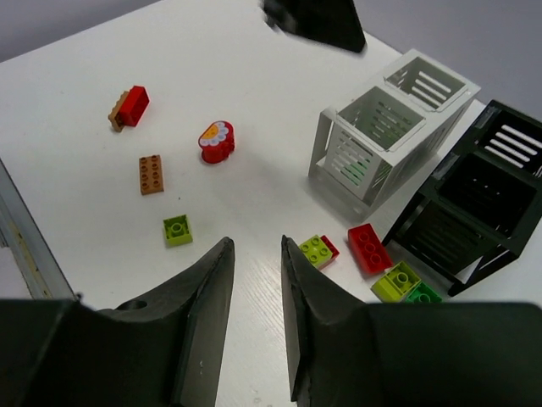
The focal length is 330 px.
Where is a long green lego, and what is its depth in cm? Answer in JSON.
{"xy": [401, 279], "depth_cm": 41.0}
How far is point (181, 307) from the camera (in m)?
0.073
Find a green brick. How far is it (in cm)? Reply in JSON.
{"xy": [178, 231], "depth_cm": 43.0}
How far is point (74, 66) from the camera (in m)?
0.631
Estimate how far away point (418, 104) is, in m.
0.396
